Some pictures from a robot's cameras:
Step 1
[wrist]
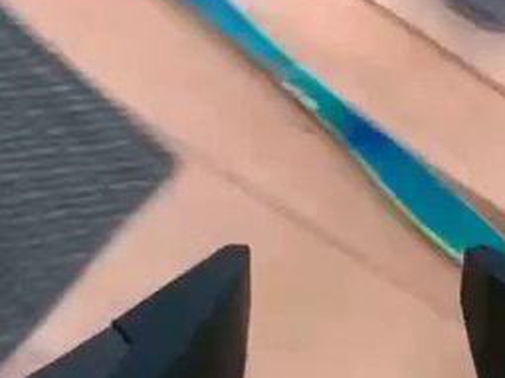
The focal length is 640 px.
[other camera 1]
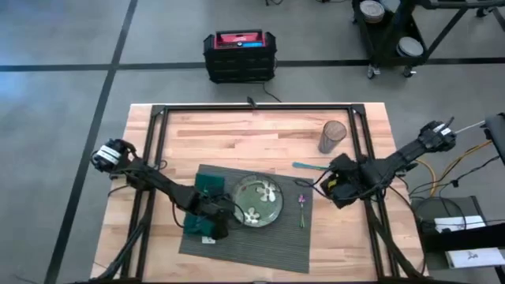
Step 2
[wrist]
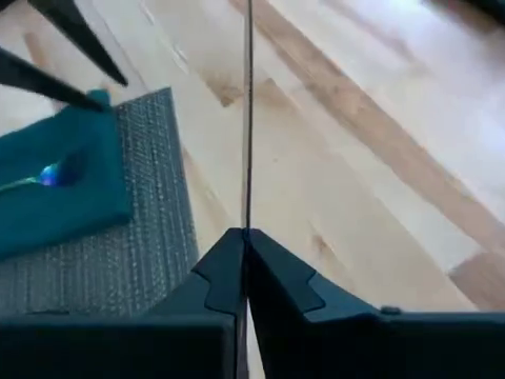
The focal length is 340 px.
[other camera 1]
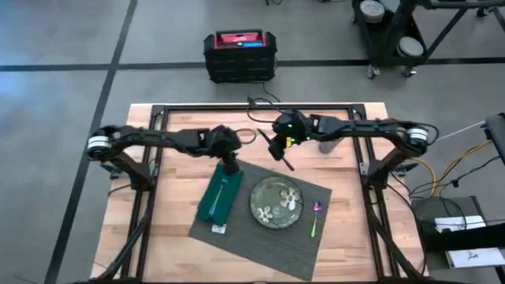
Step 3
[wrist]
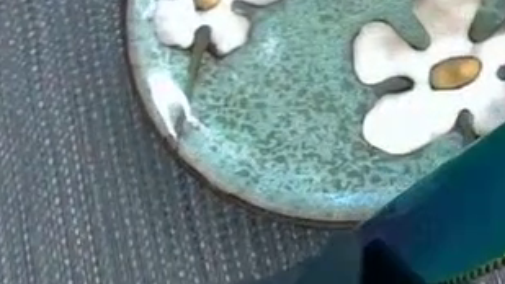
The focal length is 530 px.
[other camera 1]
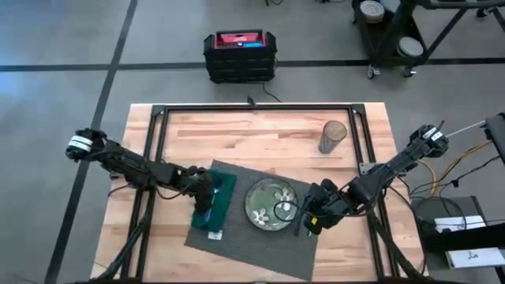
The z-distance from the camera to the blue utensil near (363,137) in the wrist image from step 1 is 252 mm.
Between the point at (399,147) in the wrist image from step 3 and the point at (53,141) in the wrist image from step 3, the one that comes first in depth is the point at (399,147) in the wrist image from step 3.
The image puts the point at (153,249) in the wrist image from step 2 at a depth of 265 mm.
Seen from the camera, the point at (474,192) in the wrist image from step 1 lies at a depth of 252 mm.
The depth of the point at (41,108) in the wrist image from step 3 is 288 mm.
